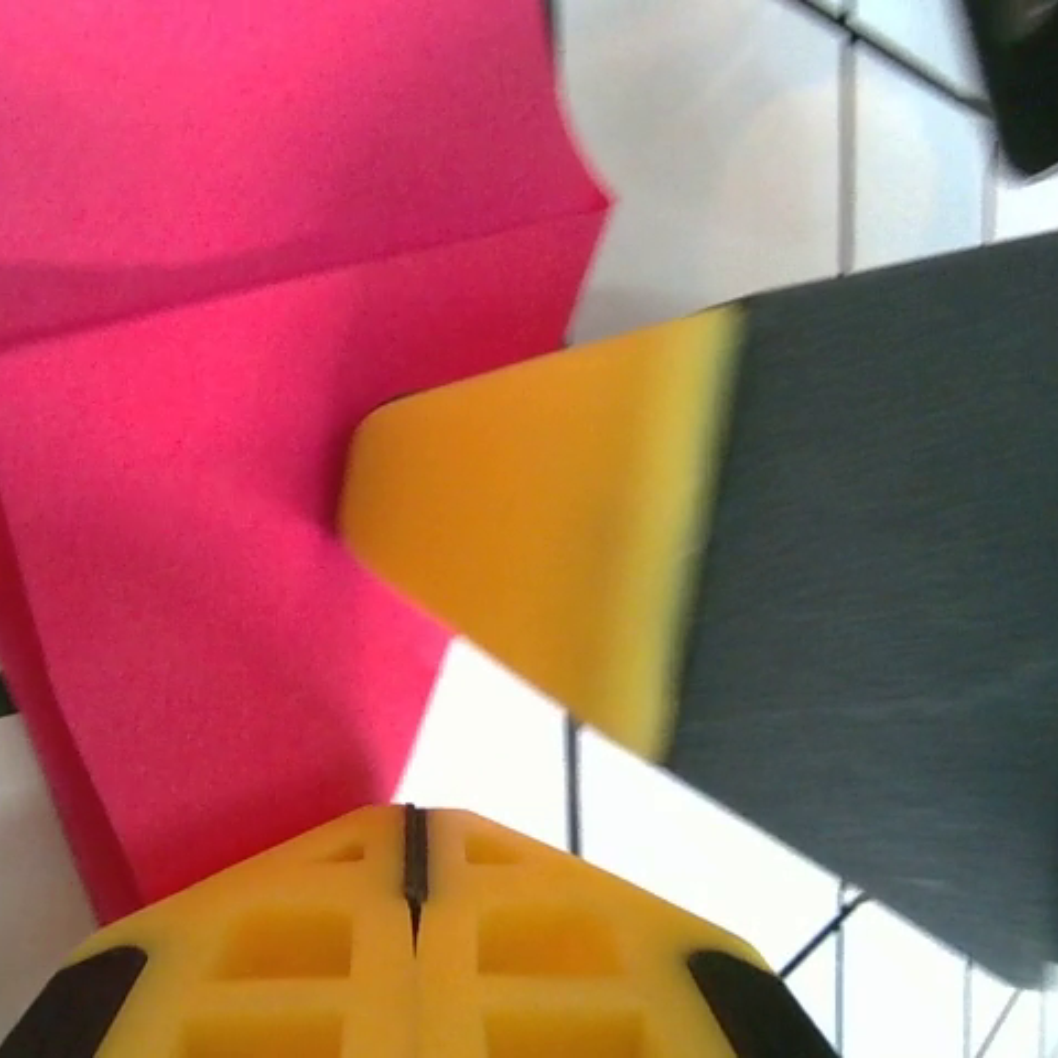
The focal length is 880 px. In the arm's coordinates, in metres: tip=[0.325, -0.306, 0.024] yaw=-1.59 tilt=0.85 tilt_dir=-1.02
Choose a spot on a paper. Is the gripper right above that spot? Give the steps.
Paper: at (18, 170)
Where the gripper would land: (345, 821)
Gap right in the image ≈ -0.035 m
Gap up in the image ≈ 0.067 m
Image right, in the arm's axes = (cos(yaw), sin(yaw)) = (cos(-1.59), sin(-1.59)) = (-0.019, -1.000)
Image up, in the arm's axes = (-sin(yaw), cos(yaw)) = (1.000, -0.019)
Move = gap right * image right + gap up * image up = -0.035 * (-0.019, -1.000) + 0.067 * (1.000, -0.019) = (0.068, 0.034) m
Goal = tip + move = (0.325, -0.306) + (0.068, 0.034) = (0.393, -0.272) m
Length of the move = sqrt(0.068^2 + 0.034^2) = 0.076 m
Lined up (within 0.02 m)? 0.076 >= 0.02, so no
